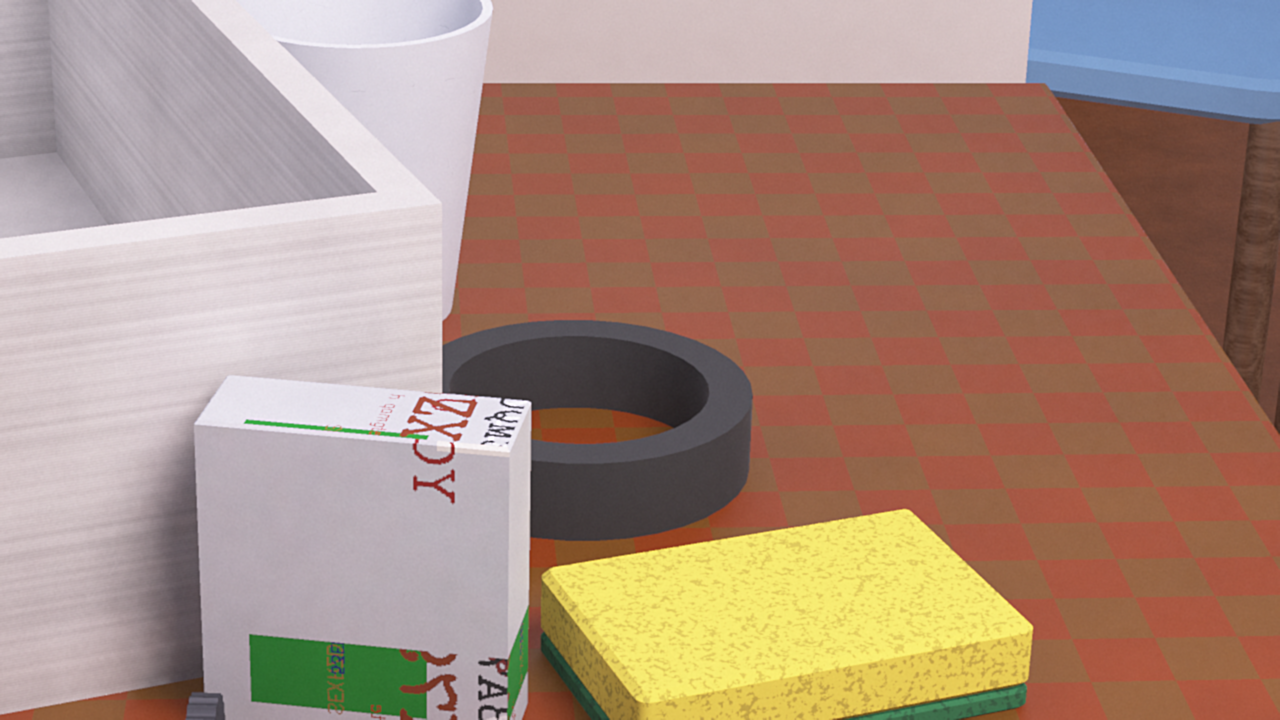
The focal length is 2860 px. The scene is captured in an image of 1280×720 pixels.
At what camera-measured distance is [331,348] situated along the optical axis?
2.308ft

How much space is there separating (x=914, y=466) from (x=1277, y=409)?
4.946 ft

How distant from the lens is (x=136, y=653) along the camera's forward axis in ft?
2.34

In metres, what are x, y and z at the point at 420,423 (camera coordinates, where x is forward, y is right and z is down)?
(0.668, -0.051, 0.015)

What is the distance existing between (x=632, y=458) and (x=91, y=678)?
165 mm

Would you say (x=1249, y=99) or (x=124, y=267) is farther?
(x=1249, y=99)

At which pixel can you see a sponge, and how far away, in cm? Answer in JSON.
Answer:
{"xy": [788, 629], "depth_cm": 70.6}

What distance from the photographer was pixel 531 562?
786 mm

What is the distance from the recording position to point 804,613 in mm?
714

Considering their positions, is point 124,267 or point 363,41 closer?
point 124,267

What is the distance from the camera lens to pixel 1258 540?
810 mm

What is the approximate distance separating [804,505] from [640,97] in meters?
0.36

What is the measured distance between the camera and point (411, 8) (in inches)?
37.17

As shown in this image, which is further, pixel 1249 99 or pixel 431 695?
pixel 1249 99

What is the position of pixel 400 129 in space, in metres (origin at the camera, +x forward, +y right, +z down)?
(0.886, -0.074, -0.071)

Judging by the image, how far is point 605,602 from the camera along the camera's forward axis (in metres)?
0.72

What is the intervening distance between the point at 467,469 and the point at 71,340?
10.0cm

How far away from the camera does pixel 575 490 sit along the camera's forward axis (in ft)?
2.60
